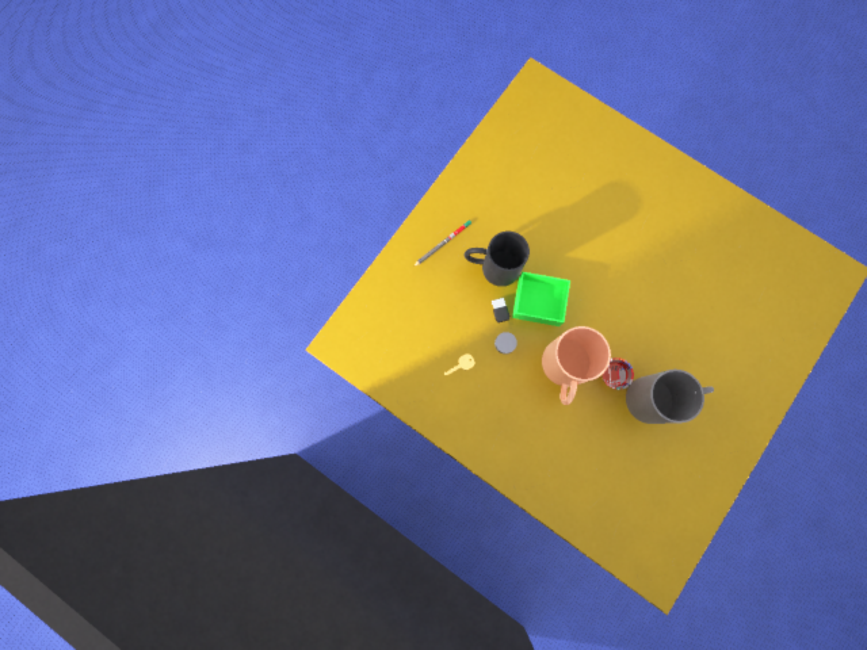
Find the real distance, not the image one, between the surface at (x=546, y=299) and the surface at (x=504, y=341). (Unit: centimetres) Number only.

11.1

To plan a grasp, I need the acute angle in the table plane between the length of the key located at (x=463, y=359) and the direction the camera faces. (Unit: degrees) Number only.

61

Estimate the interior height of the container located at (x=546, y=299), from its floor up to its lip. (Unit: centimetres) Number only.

3.5

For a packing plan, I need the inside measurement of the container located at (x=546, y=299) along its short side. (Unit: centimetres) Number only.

7.0

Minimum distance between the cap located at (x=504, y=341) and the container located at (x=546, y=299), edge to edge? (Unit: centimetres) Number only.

3.0

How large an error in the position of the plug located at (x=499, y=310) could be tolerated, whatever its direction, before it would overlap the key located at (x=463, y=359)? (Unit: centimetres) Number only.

7.5

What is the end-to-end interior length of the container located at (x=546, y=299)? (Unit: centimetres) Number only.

7.8

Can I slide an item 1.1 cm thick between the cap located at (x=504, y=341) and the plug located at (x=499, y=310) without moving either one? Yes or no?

yes

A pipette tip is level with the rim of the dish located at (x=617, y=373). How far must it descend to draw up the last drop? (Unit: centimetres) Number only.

1.6

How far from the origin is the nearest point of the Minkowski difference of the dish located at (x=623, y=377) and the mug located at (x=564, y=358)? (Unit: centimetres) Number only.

1.5

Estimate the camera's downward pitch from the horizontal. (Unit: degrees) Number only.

79

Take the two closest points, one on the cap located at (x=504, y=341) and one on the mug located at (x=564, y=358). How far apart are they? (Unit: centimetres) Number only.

5.0

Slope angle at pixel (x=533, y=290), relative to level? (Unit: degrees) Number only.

0

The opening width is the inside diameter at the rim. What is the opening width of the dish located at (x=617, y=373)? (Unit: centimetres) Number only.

4.8

